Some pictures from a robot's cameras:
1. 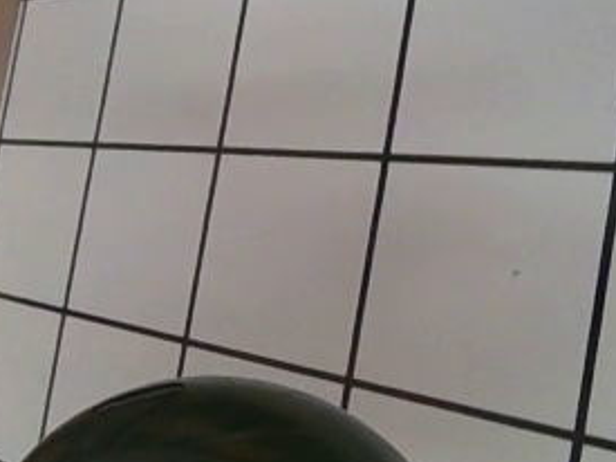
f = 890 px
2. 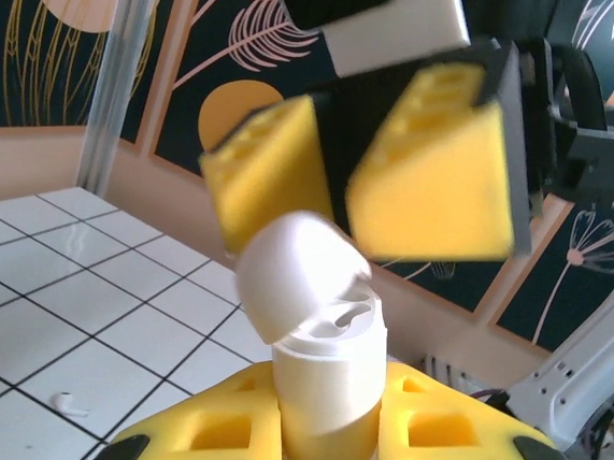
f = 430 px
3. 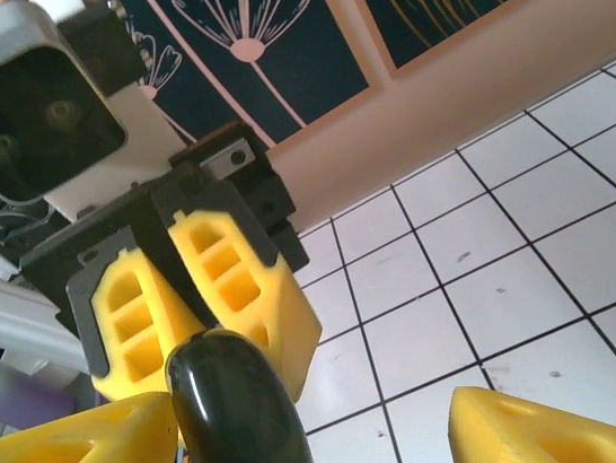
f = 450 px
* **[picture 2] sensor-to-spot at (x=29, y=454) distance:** 355 mm.
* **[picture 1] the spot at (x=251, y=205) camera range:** 441 mm.
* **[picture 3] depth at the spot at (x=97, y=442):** 67 mm.
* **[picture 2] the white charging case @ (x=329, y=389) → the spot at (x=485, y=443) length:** 24 mm.
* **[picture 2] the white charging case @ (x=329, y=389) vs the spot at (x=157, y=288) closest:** The white charging case @ (x=329, y=389).
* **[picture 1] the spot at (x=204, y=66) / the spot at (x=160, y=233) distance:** 94 mm.
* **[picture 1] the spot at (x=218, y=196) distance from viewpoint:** 455 mm.
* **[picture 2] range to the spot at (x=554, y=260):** 682 mm.
